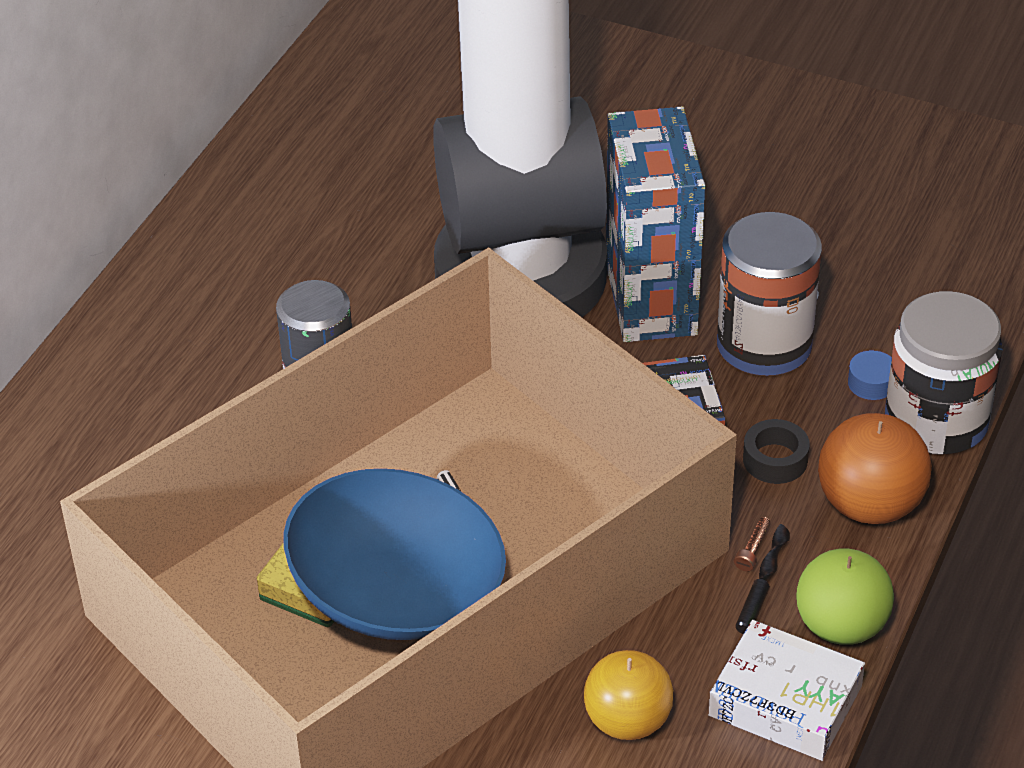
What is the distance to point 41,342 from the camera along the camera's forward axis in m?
1.96

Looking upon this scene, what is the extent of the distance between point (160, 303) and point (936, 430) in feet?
2.04

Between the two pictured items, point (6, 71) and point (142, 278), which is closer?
point (6, 71)

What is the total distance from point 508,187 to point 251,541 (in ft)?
1.08

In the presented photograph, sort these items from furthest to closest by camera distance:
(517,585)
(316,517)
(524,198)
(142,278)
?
(142,278), (524,198), (316,517), (517,585)

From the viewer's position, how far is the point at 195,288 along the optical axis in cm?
195.4

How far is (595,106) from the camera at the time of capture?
83.12 inches

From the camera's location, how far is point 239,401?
1.69m

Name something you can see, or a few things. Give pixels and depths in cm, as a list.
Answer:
- can (768,293): 180.6 cm
- box (654,223): 181.7 cm

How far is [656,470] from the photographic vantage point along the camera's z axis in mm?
1759

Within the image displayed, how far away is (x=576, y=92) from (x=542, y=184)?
1.038 ft

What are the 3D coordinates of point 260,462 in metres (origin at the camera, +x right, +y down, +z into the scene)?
(-0.181, 0.056, 1.745)

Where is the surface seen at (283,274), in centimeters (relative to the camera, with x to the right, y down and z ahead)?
(-18.5, -8.9, 196.4)

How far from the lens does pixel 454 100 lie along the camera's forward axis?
2.12 meters

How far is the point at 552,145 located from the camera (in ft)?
5.98

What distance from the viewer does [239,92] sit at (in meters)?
2.16

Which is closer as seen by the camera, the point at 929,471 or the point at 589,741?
the point at 589,741

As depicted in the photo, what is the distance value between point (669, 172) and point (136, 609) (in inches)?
20.30
